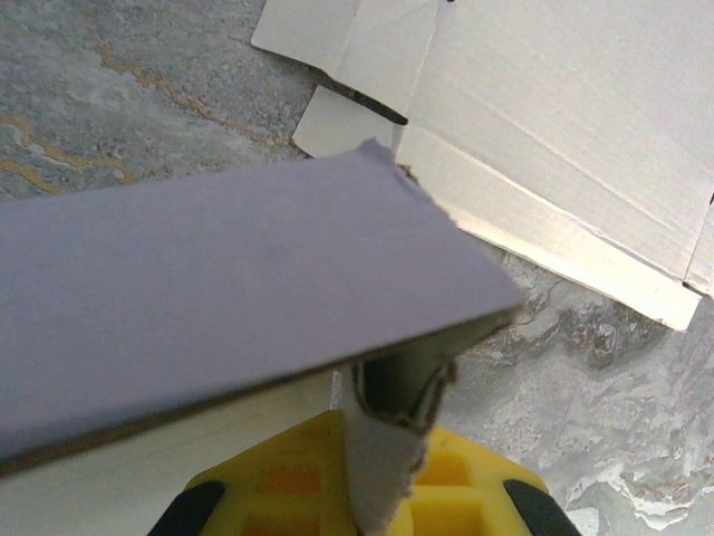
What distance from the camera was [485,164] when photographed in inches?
6.75

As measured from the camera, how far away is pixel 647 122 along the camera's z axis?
0.689ft

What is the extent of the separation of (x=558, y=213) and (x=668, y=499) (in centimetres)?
20.9

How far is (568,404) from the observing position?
22.1 cm

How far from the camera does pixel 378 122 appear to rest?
15.5 centimetres

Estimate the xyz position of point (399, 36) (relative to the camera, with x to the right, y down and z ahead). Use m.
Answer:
(0.014, -0.080, 0.149)

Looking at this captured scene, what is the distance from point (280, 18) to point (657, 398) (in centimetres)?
28.1

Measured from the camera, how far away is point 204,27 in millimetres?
135

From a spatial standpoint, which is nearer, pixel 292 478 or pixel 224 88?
pixel 292 478

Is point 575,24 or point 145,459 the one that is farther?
point 575,24

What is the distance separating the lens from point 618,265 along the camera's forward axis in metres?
0.223

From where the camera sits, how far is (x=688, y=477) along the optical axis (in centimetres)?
27.5

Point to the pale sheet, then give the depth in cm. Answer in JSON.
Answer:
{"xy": [558, 124], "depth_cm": 18.4}

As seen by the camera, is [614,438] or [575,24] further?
[614,438]

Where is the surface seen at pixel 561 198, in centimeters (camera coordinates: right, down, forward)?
(9.1, -3.1, 19.3)

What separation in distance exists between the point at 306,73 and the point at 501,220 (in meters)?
0.098

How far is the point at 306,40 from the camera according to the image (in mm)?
142

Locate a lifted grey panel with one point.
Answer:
(202,290)

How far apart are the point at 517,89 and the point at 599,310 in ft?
0.411
